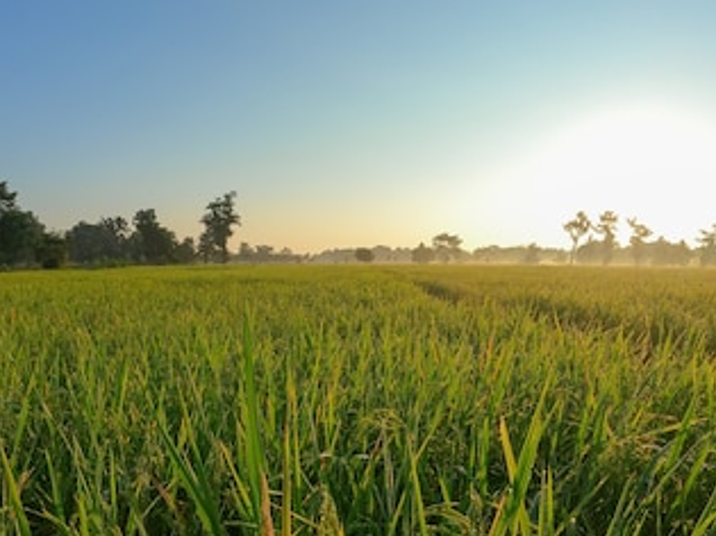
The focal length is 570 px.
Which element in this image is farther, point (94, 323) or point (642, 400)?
point (94, 323)

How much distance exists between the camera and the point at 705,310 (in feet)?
23.3

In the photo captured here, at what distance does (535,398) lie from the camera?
1.80 meters

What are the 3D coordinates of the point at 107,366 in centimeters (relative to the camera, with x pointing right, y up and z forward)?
(-99, -40, 222)

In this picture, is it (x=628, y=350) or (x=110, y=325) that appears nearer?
(x=628, y=350)

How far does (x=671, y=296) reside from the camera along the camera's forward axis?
948 centimetres

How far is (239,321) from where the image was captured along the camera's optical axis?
4.36 meters

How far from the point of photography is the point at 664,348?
2.48 meters

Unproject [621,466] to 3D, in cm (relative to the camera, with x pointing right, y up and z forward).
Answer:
(60, -45, 125)

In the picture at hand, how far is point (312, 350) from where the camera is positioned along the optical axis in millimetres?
2801

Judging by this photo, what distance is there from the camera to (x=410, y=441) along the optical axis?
42.3 inches

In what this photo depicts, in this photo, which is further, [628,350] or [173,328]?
[173,328]

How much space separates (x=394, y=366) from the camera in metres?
2.22

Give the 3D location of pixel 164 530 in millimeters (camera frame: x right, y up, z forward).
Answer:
(-410, -564, 1176)

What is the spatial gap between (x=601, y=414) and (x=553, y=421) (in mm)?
175

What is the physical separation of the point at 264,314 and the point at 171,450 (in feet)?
14.0

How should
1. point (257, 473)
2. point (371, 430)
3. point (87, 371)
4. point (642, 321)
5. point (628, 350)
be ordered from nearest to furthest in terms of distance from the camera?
1. point (257, 473)
2. point (371, 430)
3. point (87, 371)
4. point (628, 350)
5. point (642, 321)

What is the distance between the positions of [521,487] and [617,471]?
1.83 ft

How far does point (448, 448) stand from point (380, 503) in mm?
373

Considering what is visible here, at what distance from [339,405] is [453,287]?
1545cm

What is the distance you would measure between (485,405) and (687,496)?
1.85 ft

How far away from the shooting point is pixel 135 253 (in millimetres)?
76021

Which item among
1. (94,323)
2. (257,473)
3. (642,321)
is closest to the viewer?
(257,473)
